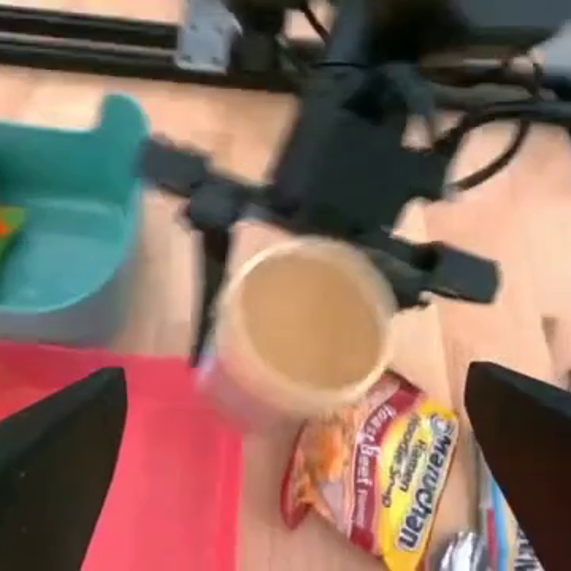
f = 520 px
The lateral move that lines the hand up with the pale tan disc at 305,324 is 1.1 cm to the right.
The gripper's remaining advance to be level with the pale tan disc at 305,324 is 7.6 cm.
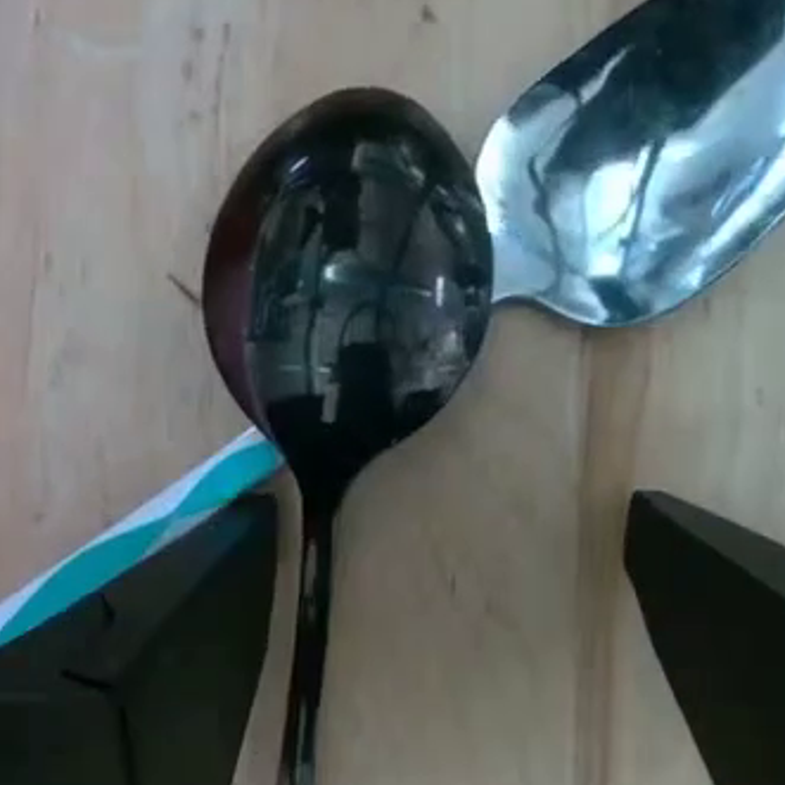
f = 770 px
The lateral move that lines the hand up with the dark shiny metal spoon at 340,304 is 1.4 cm to the left.
